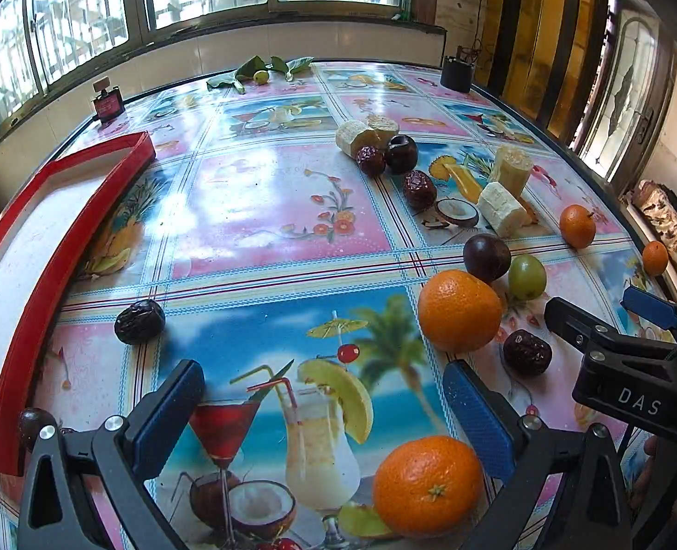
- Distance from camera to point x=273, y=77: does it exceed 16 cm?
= yes
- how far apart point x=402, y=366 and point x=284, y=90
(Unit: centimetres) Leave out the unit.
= 36.3
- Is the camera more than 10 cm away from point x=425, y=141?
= yes
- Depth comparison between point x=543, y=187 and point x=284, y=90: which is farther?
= point x=284, y=90
